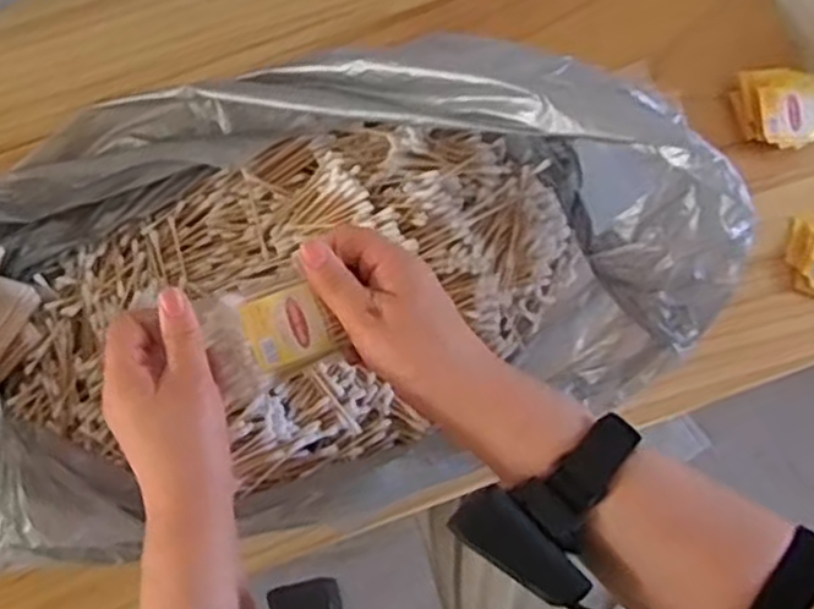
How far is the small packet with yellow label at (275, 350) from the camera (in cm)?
48.5
